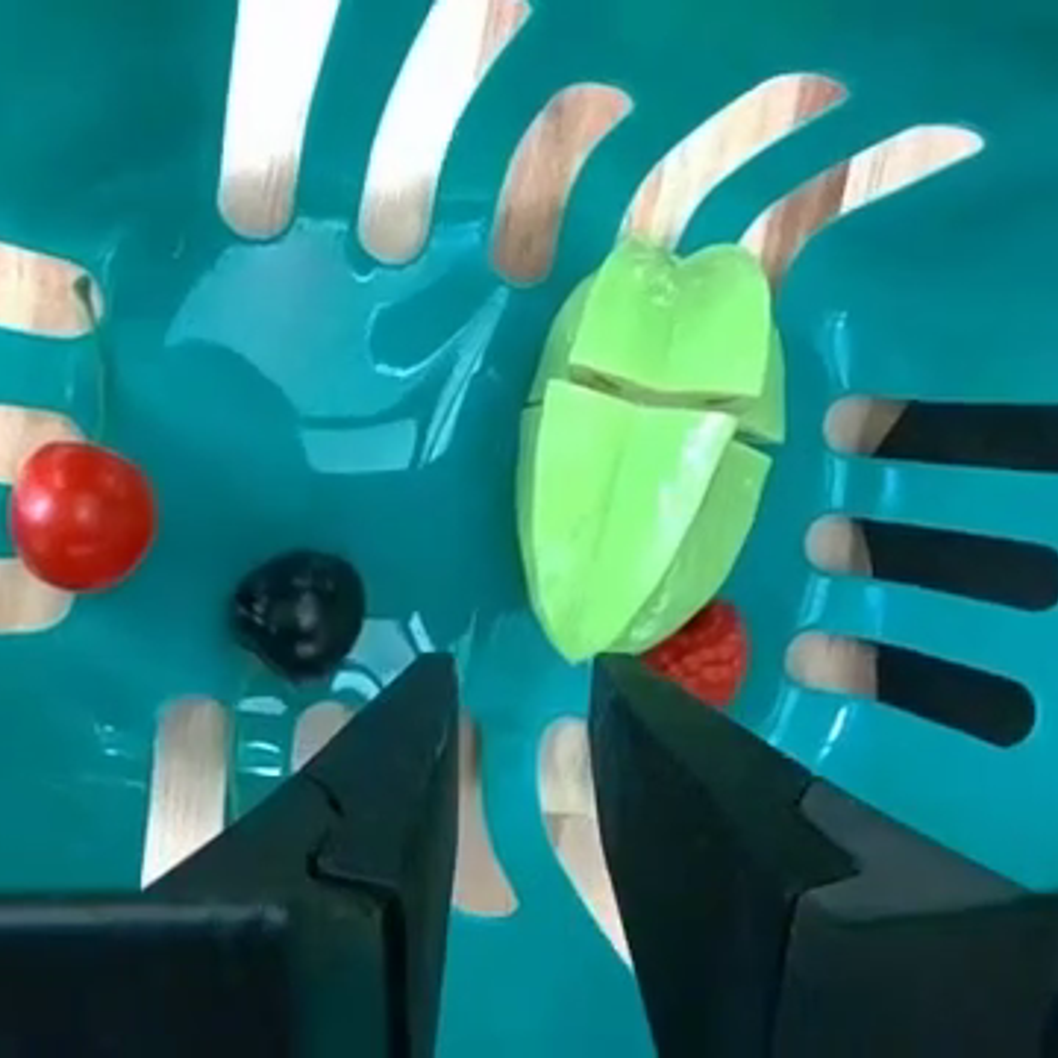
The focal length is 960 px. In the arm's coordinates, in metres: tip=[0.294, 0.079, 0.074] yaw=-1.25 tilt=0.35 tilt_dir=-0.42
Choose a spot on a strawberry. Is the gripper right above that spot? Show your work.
Strawberry: pixel (697, 659)
Spot straight below the gripper: (402, 593)
Gap right in the picture ≈ 0.058 m
Gap up in the picture ≈ -0.013 m
Picture right, in the arm's axes = (cos(yaw), sin(yaw)) = (cos(-1.25), sin(-1.25)) = (0.315, -0.949)
Picture up, in the arm's axes = (-sin(yaw), cos(yaw)) = (0.949, 0.315)
Move = gap right × picture right + gap up × picture up = 0.058 × (0.315, -0.949) + (-0.013) × (0.949, 0.315) = (0.006, -0.059) m
Goal = tip + move = (0.294, 0.079) + (0.006, -0.059) = (0.300, 0.020) m
Distance to move = √(0.006² + (-0.059)²) = 0.059 m
Lined up (within 0.02 m)? 0.059 ≥ 0.02, so no
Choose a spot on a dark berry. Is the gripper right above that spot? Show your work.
Dark berry: pixel (301, 603)
Spot straight below the gripper: (402, 593)
Gap right in the picture ≈ -0.021 m
Gap up in the picture ≈ 0.001 m
Picture right, in the arm's axes = (cos(yaw), sin(yaw)) = (cos(-1.25), sin(-1.25)) = (0.315, -0.949)
Picture up, in the arm's axes = (-sin(yaw), cos(yaw)) = (0.949, 0.315)
Move = gap right × picture right + gap up × picture up = -0.021 × (0.315, -0.949) + 0.001 × (0.949, 0.315) = (-0.006, 0.020) m
Goal = tip + move = (0.294, 0.079) + (-0.006, 0.020) = (0.288, 0.099) m
Distance to move = √((-0.006)² + 0.020²) = 0.021 m
Lined up (within 0.02 m)? 0.021 ≥ 0.02, so no
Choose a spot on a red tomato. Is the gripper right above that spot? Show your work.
Red tomato: pixel (83, 495)
Spot straight below the gripper: (402, 593)
Gap right in the picture ≈ -0.057 m
Gap up in the picture ≈ 0.022 m
Picture right, in the arm's axes = (cos(yaw), sin(yaw)) = (cos(-1.25), sin(-1.25)) = (0.315, -0.949)
Picture up, in the arm's axes = (-sin(yaw), cos(yaw)) = (0.949, 0.315)
Move = gap right × picture right + gap up × picture up = -0.057 × (0.315, -0.949) + 0.022 × (0.949, 0.315) = (0.003, 0.061) m
Goal = tip + move = (0.294, 0.079) + (0.003, 0.061) = (0.297, 0.140) m
Distance to move = √(0.003² + 0.061²) = 0.061 m
Lined up (within 0.02 m)? 0.061 ≥ 0.02, so no
